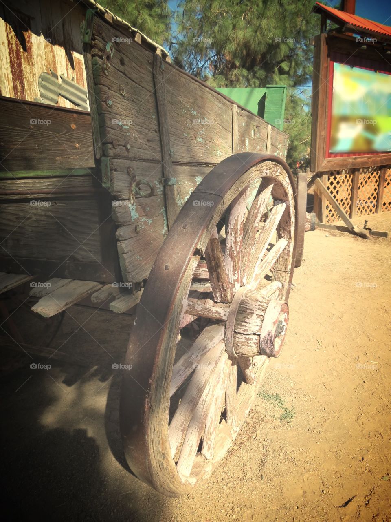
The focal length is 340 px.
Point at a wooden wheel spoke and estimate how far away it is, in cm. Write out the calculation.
Pixel: (199, 419)
Edges: (181, 473), (223, 352)
Apparent span = √((223 − 181)² + (473 − 352)²) = 128 px
Actual span ≈ 45.7 cm
Distance = focal length × actual span ÷ apparent span = 340 × 45.7 ÷ 128 = 121.4 cm
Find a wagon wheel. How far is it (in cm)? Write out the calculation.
Pixel: (234, 333)
Edges: (156, 489), (263, 155)
Apparent span = √((263 − 156)² + (489 − 155)²) = 351 px
Actual span ≈ 130.5 cm
Distance = focal length × actual span ÷ apparent span = 340 × 130.5 ÷ 351 = 126.4 cm
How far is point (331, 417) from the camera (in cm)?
164.9
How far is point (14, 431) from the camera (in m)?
1.628
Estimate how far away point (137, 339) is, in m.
0.961
